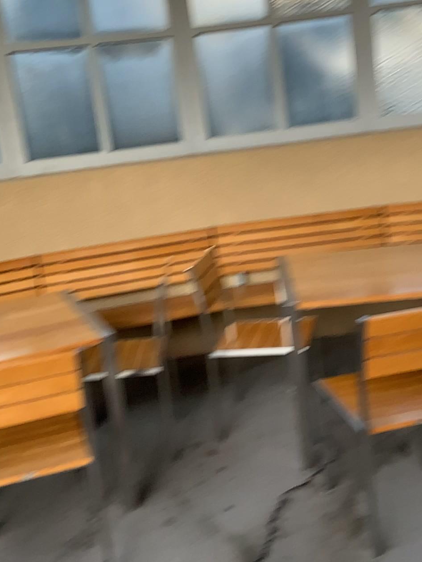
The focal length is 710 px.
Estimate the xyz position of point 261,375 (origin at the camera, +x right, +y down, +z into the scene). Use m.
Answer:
(0.30, 0.55, 4.25)

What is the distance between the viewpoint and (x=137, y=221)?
14.4 feet

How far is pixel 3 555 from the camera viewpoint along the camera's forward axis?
2.74m

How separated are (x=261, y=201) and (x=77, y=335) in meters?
2.03

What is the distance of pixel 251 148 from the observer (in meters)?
4.43

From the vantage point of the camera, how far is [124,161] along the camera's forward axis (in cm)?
437

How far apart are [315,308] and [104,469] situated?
1.21 meters

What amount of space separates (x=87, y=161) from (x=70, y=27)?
2.69ft

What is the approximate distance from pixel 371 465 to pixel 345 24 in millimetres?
2737

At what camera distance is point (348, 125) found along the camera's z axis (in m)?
4.50

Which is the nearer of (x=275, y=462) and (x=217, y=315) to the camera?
(x=275, y=462)

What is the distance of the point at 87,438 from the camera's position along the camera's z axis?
362 centimetres

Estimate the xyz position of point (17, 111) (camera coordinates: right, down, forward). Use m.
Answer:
(-1.17, -1.03, 4.24)

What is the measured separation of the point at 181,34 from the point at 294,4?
74 centimetres

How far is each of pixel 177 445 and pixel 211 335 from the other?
548mm

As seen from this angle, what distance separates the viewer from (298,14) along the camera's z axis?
14.3 ft

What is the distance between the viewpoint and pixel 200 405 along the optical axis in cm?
391

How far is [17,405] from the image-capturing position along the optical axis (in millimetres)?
2308

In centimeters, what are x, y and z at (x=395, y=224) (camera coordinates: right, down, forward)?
(115, -35, 440)
